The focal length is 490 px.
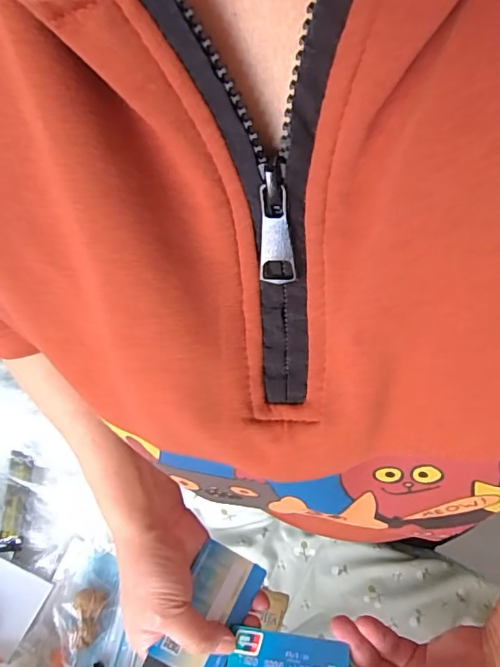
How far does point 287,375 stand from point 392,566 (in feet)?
1.61

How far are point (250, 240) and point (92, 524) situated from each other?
1.812 ft

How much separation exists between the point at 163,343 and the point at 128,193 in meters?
0.05

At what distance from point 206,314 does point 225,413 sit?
0.04 metres

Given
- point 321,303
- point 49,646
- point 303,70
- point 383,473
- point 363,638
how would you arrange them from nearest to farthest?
1. point 303,70
2. point 321,303
3. point 383,473
4. point 363,638
5. point 49,646

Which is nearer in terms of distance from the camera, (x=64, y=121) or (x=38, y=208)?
(x=64, y=121)

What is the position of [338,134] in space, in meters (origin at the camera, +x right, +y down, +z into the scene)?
(0.024, -0.053, 0.133)

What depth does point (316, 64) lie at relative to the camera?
123 millimetres

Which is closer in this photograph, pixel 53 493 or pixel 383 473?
pixel 383 473

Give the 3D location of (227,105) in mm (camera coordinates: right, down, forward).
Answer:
(-5, -60, 134)

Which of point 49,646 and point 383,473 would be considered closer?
point 383,473

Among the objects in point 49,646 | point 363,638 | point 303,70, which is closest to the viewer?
point 303,70

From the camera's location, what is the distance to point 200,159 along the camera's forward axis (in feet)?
0.48

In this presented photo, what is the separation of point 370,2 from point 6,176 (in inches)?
4.67

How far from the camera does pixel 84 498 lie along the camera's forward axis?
61.4 centimetres

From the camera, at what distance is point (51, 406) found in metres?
0.37

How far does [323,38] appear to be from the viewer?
0.388 ft

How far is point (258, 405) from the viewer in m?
0.17

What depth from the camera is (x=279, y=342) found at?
169mm

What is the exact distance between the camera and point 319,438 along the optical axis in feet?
0.54

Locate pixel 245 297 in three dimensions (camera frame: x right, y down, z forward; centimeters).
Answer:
(-0.1, -1.2, 16.5)

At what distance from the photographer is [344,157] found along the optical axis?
0.14 metres

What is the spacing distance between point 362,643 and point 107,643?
37.0cm
